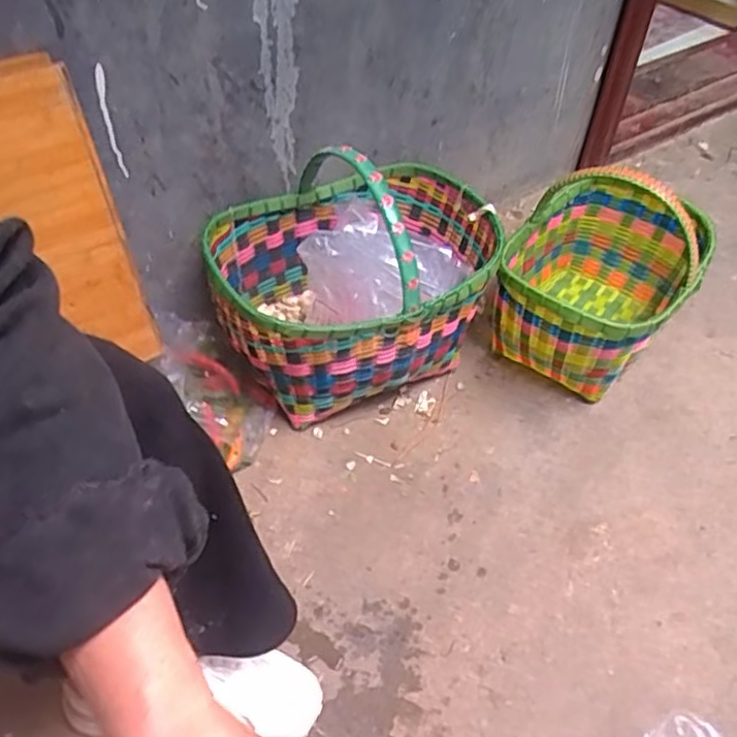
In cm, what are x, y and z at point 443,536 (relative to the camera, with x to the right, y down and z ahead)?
(9.4, 21.0, 86.2)

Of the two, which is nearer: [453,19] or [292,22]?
[292,22]

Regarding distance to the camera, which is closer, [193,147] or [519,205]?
[193,147]

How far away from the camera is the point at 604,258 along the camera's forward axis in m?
1.141

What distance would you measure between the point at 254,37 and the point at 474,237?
15.38 inches

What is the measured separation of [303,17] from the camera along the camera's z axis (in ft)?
2.730

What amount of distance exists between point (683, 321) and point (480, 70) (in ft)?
1.702

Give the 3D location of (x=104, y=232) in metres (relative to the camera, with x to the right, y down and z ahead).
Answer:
(-0.280, -0.144, 0.732)

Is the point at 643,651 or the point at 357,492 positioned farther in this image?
the point at 357,492

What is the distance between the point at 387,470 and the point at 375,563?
0.137 metres

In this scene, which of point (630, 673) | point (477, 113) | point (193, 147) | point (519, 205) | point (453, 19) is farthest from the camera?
point (519, 205)

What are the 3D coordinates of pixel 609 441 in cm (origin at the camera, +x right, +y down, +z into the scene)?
(34.0, 10.3, 97.1)

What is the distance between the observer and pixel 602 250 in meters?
1.141

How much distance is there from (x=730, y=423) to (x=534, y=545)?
37.1 centimetres

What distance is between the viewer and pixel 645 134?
4.686ft

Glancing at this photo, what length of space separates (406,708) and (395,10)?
85.8 centimetres

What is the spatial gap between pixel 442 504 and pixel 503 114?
0.671 metres

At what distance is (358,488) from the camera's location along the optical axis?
35.72 inches

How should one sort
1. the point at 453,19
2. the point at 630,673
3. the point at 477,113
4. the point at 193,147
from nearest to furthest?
1. the point at 630,673
2. the point at 193,147
3. the point at 453,19
4. the point at 477,113

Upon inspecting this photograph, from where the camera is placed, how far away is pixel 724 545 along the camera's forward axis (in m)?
0.868

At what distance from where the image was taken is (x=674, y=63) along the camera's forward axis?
1.621 meters

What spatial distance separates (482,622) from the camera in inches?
31.29

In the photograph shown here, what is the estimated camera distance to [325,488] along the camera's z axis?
902 millimetres
